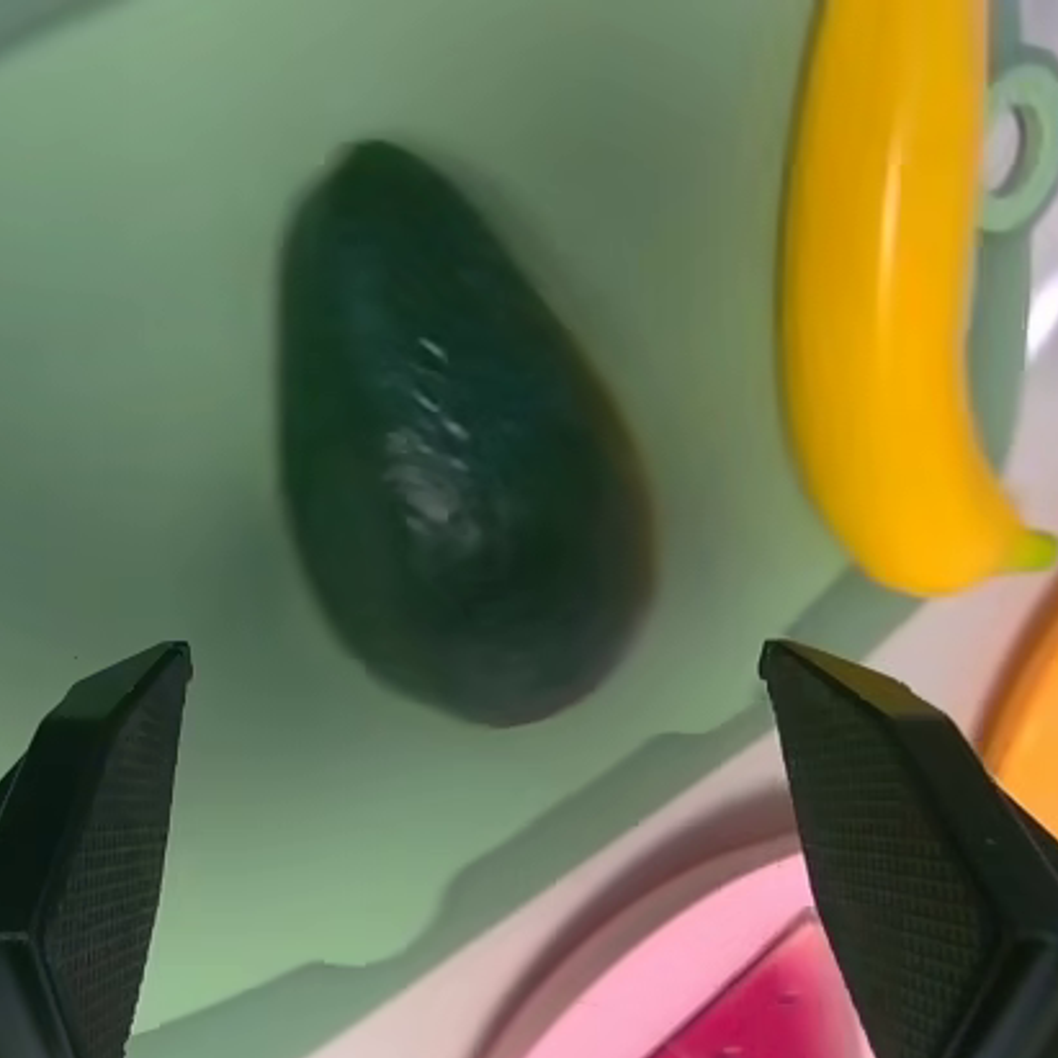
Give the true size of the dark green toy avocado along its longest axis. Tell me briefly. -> Taking its longest dimension, the dark green toy avocado measures about 95 millimeters.
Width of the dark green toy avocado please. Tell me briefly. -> Measured across, the dark green toy avocado comes to 57 millimeters.
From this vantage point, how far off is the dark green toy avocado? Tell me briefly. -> The camera is separated from the dark green toy avocado by 152 millimeters.
